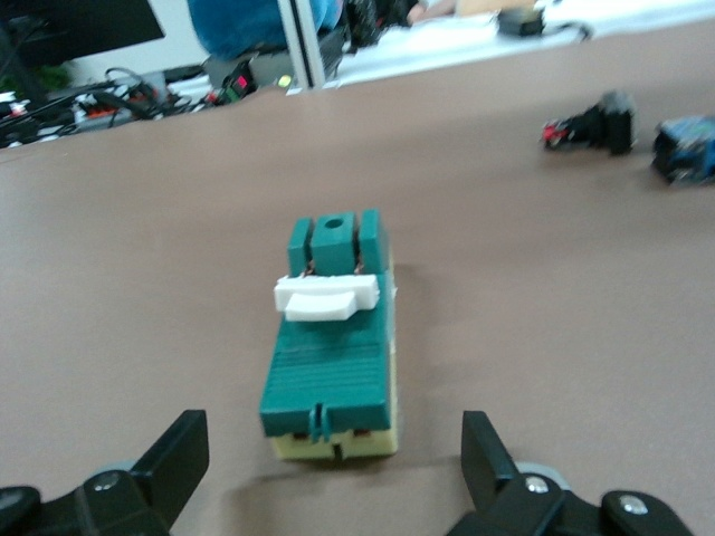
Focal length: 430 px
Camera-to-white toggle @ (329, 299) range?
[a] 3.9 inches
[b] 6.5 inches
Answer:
b
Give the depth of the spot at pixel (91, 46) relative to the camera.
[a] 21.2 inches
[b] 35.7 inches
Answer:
b
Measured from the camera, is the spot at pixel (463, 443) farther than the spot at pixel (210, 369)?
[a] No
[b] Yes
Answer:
a
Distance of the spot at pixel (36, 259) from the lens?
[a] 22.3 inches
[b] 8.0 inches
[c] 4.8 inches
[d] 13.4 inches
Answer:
d
